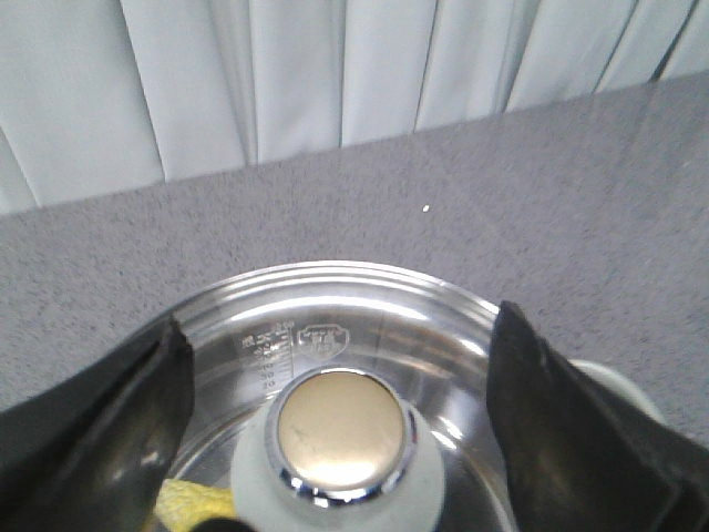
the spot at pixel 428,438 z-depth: 18.8 centimeters
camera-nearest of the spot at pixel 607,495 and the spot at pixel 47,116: the spot at pixel 607,495
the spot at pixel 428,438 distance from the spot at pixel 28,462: 14.5 centimeters
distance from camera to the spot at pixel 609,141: 64.1 centimeters
